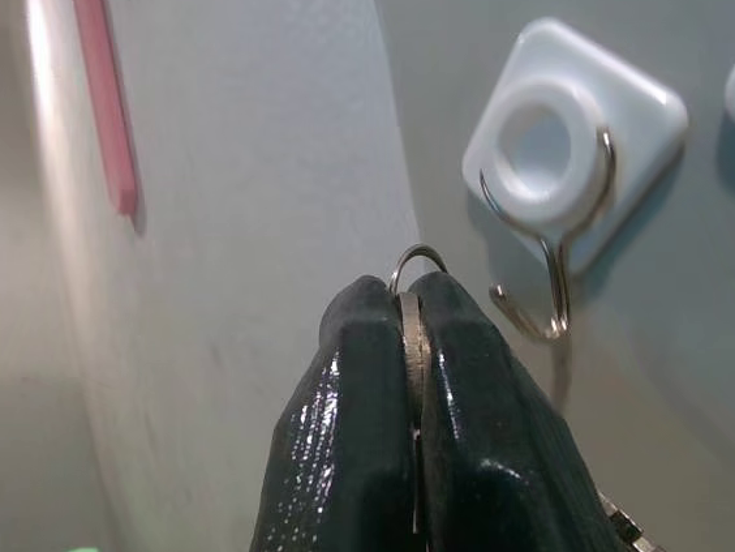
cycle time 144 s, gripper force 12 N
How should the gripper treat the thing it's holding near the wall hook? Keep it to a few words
Keep a firm grip, move slowly
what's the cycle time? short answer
144 s
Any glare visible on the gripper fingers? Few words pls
Yes, shiny highlights on them
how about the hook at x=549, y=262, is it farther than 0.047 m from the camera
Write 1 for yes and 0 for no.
1
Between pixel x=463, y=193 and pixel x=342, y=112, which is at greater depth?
Pixel x=342, y=112
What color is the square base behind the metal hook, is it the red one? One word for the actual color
White
